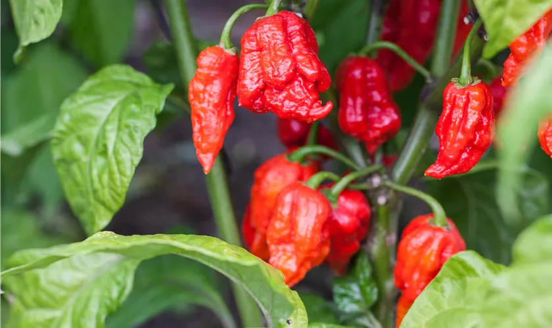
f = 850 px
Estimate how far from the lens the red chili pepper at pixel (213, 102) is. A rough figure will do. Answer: 37 centimetres
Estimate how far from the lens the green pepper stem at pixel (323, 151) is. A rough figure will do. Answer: 40 centimetres
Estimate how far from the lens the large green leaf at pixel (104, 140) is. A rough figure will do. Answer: 39 centimetres
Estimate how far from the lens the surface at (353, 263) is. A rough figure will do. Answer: 42 centimetres
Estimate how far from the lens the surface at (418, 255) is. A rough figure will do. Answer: 38 centimetres
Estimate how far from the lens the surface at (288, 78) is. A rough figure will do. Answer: 34 centimetres
